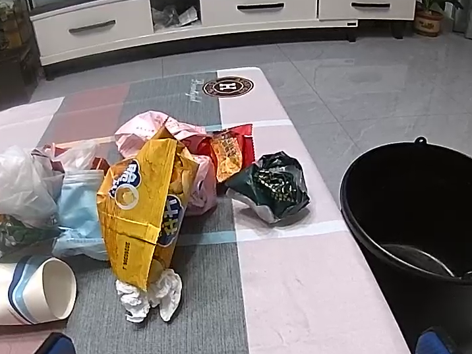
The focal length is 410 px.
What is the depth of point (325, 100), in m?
1.51
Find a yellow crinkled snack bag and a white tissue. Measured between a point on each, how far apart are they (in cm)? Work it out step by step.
Yellow crinkled snack bag: at (143, 196), depth ~ 29.0 cm
White tissue: at (165, 291), depth ~ 31.6 cm
Difference in the image plane ~ 7.5 cm
Depth difference = 31.6 - 29.0 = 2.6 cm
Straight-line distance = sqrt(difference in the image plane**2 + depth difference**2) = sqrt(7.5**2 + 2.6**2) = 7.9 cm
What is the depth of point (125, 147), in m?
0.48
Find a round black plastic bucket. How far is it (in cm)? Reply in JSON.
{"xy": [440, 228], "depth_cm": 51.6}
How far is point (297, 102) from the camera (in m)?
1.50
